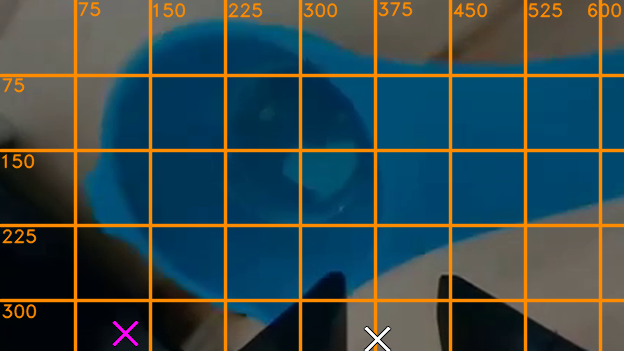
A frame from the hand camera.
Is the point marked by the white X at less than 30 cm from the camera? yes
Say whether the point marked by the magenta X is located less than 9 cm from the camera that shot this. no
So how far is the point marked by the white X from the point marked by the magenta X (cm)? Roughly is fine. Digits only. 9
